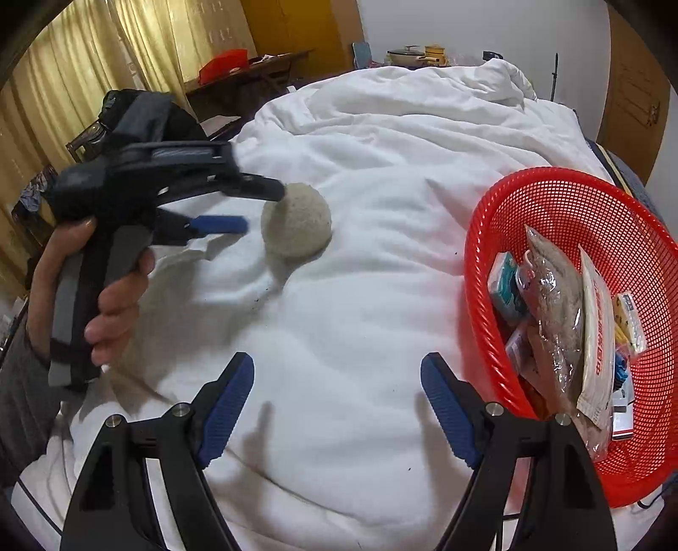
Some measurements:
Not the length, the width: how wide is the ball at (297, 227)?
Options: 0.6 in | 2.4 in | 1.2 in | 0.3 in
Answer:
2.4 in
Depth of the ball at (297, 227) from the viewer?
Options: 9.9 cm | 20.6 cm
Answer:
20.6 cm
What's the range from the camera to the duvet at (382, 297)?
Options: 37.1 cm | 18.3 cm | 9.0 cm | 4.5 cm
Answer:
18.3 cm
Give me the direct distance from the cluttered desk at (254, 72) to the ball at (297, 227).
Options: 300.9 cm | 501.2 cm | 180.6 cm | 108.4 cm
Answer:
180.6 cm
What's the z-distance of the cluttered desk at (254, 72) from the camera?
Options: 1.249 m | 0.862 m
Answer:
1.249 m
